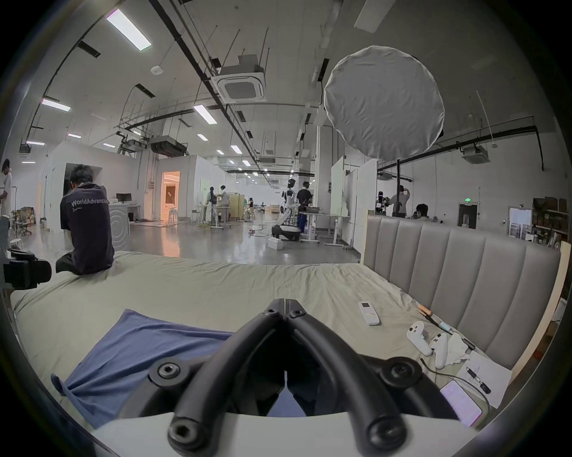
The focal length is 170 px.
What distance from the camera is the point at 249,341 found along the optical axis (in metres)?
0.065

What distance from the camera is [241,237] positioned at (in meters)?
4.327

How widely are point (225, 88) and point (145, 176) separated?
18.464 ft

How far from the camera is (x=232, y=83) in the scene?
2.368 meters

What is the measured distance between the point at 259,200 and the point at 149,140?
562.3 cm

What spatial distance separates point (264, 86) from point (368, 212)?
3.349m

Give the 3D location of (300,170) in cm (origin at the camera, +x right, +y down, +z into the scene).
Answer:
(64.7, -258.7, 725.8)

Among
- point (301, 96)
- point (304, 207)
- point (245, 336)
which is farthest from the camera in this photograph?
point (301, 96)

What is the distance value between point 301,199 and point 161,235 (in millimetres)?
4136

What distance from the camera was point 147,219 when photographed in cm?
569.6

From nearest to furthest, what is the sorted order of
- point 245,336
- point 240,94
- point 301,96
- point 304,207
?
1. point 245,336
2. point 240,94
3. point 304,207
4. point 301,96

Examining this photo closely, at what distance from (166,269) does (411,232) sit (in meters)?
1.293

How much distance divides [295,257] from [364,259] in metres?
1.917

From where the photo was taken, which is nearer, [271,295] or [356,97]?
[271,295]

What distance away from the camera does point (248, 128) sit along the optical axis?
269.17 inches

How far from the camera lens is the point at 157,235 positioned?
3.857m

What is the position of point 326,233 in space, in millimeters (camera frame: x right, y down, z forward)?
(1270, 146, 5299)

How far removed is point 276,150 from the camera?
758.4 centimetres

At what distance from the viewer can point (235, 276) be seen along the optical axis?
0.839 metres

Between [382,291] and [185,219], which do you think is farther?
[185,219]

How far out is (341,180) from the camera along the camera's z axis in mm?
3857

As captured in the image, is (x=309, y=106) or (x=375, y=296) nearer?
(x=375, y=296)

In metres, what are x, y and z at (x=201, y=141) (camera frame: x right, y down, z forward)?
(-3.980, -4.096, 6.610)
